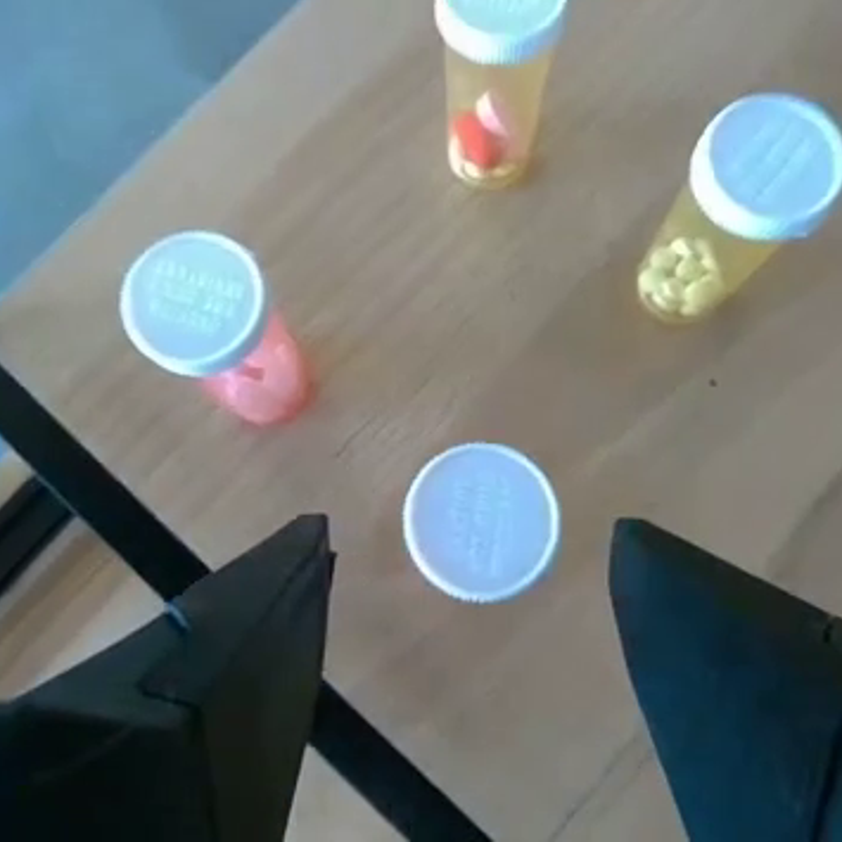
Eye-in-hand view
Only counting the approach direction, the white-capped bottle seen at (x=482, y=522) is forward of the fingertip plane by 1.8 cm.
